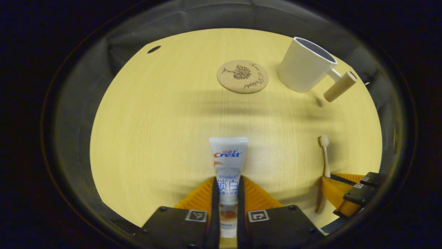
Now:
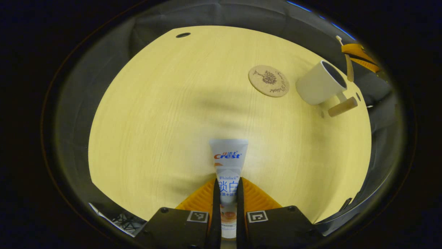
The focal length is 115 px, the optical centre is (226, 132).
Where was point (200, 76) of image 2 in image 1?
[168, 88]
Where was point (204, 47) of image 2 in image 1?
[172, 57]
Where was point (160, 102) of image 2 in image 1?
[136, 121]
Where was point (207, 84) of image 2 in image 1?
[174, 94]
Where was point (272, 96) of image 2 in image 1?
[247, 93]
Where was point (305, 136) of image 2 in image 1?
[300, 132]
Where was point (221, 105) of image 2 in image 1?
[190, 114]
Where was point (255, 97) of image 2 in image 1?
[226, 98]
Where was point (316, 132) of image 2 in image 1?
[314, 125]
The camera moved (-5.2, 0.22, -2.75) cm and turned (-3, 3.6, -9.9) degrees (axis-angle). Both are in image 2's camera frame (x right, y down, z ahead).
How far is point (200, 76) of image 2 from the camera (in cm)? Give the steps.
Same point in image 1: (168, 88)
Lens distortion: too large to triangulate
Estimated depth ≈ 20.2 cm
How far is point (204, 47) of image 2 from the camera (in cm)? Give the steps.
Same point in image 1: (172, 57)
Lens distortion: too large to triangulate
Estimated depth ≈ 21.8 cm
